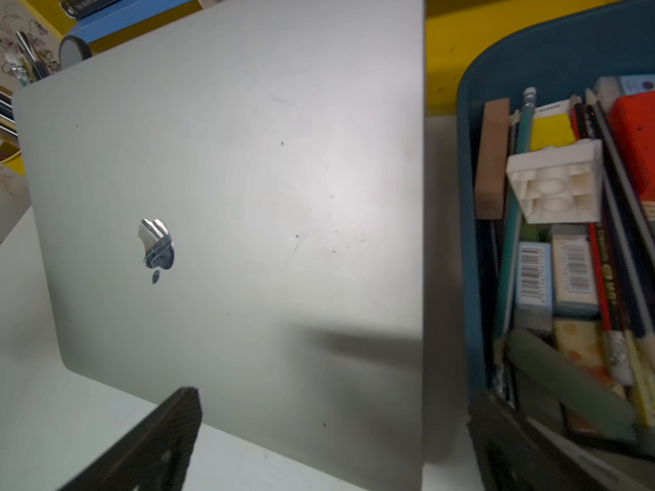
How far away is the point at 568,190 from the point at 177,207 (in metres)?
0.195

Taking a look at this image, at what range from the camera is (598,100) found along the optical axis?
6.64 inches

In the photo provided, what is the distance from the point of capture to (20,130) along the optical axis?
8.34 inches

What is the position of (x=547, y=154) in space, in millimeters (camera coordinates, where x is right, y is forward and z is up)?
(97, 125, 37)

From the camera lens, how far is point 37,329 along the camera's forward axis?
32.1 centimetres

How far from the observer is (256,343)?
14.4 centimetres

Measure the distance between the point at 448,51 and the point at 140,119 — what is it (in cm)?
26.4

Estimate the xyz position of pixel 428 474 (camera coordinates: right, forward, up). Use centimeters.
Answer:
(5.2, 14.8, -11.0)

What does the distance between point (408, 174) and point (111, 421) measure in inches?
11.31

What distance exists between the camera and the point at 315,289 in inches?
4.92

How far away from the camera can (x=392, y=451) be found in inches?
4.90

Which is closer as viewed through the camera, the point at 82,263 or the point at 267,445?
the point at 267,445

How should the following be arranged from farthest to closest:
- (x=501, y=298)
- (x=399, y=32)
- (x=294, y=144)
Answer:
(x=501, y=298)
(x=294, y=144)
(x=399, y=32)

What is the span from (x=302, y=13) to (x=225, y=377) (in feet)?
0.544

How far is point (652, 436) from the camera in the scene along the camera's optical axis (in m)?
0.109

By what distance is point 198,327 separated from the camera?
0.159 meters

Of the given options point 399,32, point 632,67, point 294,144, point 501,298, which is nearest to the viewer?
point 399,32

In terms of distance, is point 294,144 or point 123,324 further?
point 123,324

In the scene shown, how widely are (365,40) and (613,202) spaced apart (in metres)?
0.144

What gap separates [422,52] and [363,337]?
0.331 feet

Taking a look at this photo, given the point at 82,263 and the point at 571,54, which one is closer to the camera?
the point at 571,54

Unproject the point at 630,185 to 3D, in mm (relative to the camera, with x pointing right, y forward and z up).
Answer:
(151, 141, 28)

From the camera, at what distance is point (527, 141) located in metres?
0.169
